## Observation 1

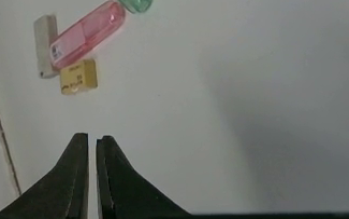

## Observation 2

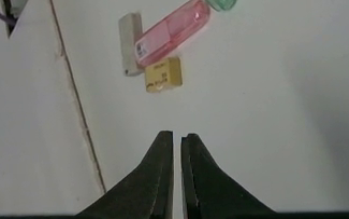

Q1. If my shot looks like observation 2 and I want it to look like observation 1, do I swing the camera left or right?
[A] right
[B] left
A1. A

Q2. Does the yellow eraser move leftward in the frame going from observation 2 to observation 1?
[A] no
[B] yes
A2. B

